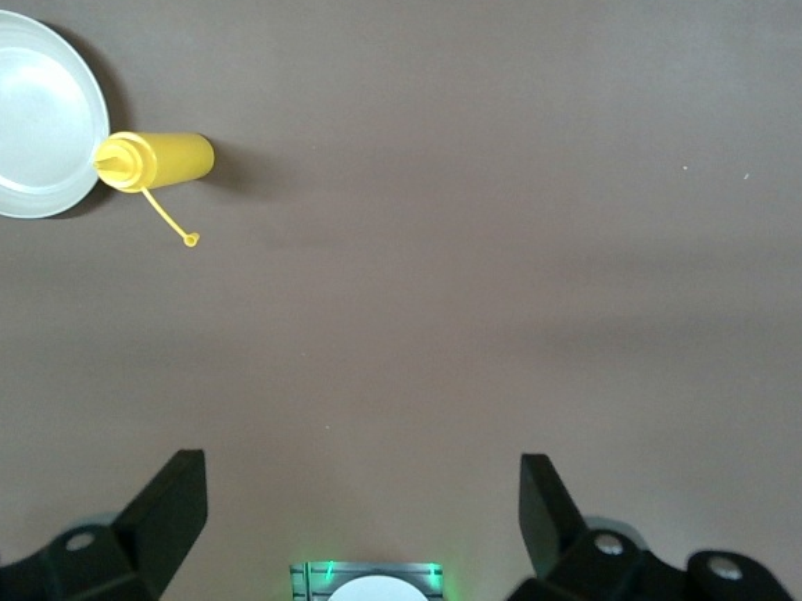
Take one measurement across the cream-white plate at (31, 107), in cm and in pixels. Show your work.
Actual size: about 19.4 cm
Opposite edges: (32, 20), (32, 217)
Size in the image = 217 - 20 = 197 px
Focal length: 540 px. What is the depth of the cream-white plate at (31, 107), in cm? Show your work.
Distance = focal length * actual size / size in the image = 540 * 19.4 / 197 = 53.2 cm
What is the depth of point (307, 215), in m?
0.57
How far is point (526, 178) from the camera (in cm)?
55.8
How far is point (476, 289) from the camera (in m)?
0.59
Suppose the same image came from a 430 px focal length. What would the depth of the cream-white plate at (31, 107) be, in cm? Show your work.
Distance = focal length * actual size / size in the image = 430 * 19.4 / 197 = 42.3 cm
